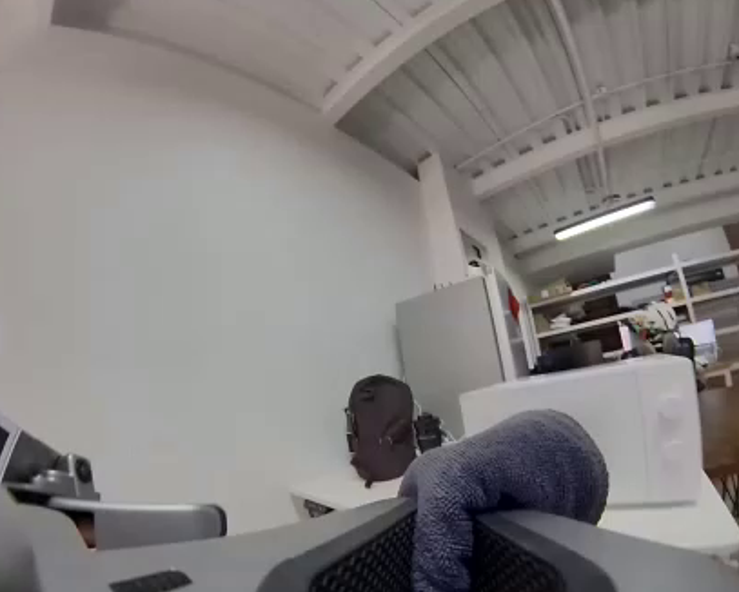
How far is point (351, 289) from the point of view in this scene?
141.4 centimetres

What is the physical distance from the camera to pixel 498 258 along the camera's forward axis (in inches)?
98.64

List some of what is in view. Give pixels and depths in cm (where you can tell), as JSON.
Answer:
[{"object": "microwave", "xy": [596, 420], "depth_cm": 31.6}, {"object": "cloth", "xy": [442, 552]}]

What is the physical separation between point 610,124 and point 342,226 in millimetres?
2336

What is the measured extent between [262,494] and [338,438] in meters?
0.375

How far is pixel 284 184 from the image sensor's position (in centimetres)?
135.9

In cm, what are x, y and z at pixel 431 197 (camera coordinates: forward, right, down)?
(219.4, 46.9, -81.5)

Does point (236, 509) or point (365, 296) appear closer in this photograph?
point (236, 509)

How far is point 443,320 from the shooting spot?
124.0 centimetres

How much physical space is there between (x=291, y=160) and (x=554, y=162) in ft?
6.887

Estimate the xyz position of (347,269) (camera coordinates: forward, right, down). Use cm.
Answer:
(144.6, -11.1, -13.4)

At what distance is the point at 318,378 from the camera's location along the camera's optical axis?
44.07 inches

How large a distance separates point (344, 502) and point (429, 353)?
77.3 centimetres

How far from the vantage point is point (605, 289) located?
255.6 cm

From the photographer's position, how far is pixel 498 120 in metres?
1.902

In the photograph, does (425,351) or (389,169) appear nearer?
(425,351)

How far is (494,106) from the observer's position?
1.782m

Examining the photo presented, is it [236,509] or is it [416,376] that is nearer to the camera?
[236,509]
